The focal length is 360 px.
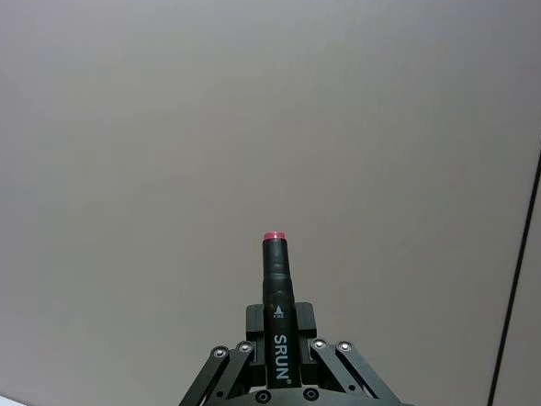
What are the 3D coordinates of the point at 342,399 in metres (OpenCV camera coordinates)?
(0.020, 0.056, 0.101)

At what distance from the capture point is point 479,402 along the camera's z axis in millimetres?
307

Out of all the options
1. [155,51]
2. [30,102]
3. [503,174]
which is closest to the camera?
[503,174]

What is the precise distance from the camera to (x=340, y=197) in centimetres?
33.9

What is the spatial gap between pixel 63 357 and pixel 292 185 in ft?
1.07

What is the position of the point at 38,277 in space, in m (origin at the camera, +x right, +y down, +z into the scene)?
(-0.270, 0.087, 0.415)

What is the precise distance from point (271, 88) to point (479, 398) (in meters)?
0.34

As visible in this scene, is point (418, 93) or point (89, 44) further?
point (89, 44)

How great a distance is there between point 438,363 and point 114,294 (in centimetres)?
33.2

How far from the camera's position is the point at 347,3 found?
339mm

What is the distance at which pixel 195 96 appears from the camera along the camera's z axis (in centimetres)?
37.4

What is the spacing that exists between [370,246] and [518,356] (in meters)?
0.15

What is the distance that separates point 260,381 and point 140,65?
1.177 feet

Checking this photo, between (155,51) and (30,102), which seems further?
(30,102)

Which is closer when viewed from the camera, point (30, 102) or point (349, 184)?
point (349, 184)

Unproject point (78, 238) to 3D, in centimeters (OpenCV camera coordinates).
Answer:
(-21.6, 4.0, 40.4)

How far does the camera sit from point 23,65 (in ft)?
1.36

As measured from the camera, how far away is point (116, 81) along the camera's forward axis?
393 mm

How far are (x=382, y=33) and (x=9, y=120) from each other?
0.42 m

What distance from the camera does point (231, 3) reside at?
1.191ft

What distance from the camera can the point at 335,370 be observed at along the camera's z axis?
0.399 feet

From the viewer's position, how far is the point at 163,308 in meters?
0.38

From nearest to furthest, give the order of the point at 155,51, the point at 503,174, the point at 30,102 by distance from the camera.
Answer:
the point at 503,174 → the point at 155,51 → the point at 30,102
